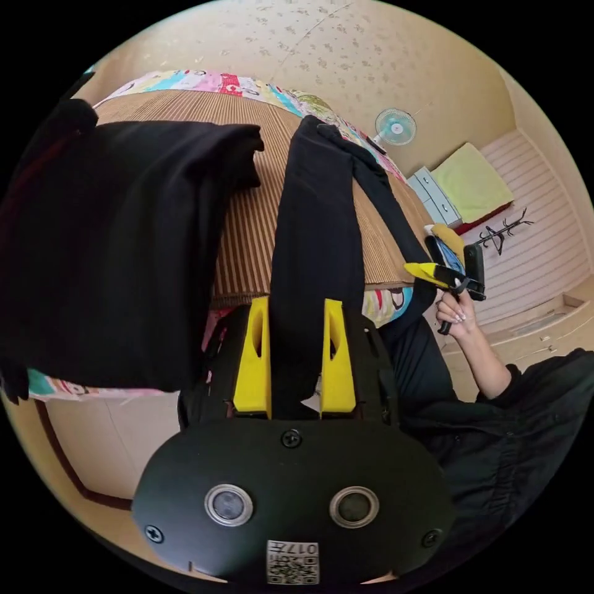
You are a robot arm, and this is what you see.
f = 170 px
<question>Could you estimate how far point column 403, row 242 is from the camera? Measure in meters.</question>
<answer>Approximately 0.392 m.</answer>
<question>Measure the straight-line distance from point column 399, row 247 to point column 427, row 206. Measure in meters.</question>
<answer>Approximately 1.967 m.</answer>
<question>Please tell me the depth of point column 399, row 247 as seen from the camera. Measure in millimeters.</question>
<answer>Approximately 395 mm.</answer>
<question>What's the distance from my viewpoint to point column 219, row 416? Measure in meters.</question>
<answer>Approximately 0.056 m.</answer>
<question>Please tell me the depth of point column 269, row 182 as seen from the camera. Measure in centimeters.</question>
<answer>Approximately 23.7 cm.</answer>
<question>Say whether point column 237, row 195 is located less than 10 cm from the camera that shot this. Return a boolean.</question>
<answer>False</answer>
